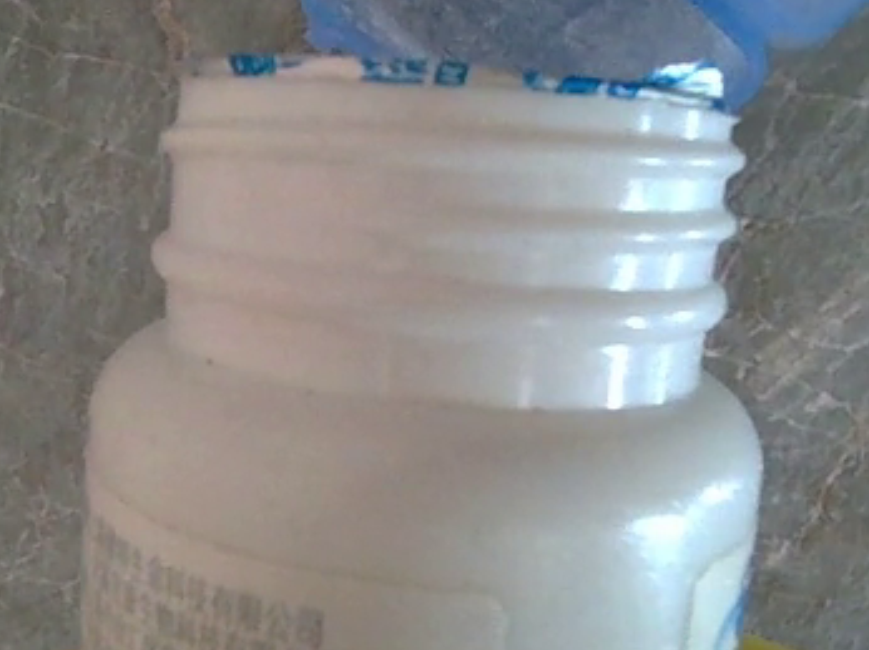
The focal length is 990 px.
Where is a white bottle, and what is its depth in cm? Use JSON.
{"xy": [423, 478], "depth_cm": 6.1}
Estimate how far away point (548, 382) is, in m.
0.06
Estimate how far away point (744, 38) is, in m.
0.09
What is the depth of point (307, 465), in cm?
6.1
